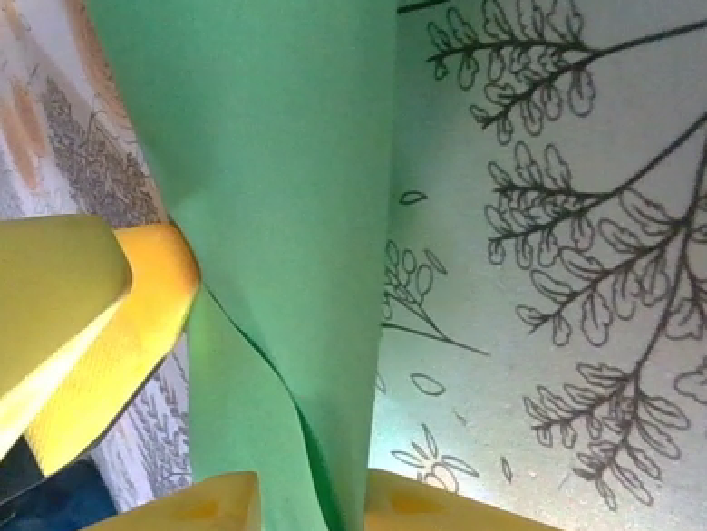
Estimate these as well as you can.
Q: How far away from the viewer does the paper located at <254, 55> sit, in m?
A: About 0.092 metres
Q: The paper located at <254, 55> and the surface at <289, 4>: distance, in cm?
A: About 1.1 centimetres
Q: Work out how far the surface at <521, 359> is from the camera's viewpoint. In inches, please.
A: About 3.2 inches
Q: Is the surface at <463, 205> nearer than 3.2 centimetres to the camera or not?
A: No
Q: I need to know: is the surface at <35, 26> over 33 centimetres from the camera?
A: No
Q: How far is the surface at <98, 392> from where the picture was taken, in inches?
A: About 6.1 inches
